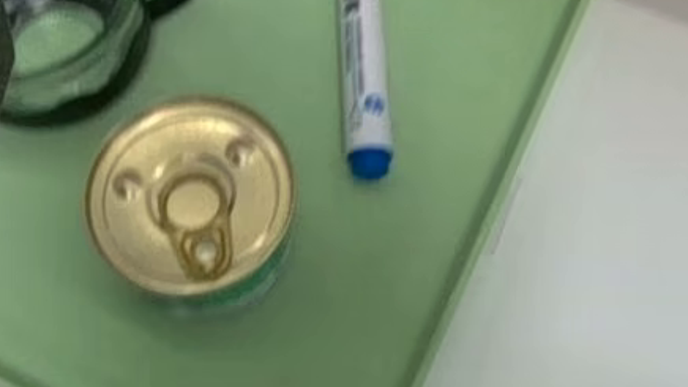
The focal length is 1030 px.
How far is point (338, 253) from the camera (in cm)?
34.5
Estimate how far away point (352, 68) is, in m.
0.361
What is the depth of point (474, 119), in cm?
36.7
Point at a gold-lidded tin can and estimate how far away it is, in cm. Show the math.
Location: (194, 177)
Edges: (159, 297), (224, 102)
Apparent size = √((224 - 159)² + (297 - 102)²) = 206 px
Real size ≈ 6.5 cm
Distance from the camera = focal length × real size / apparent size = 1030 × 6.5 / 206 = 32.5 cm
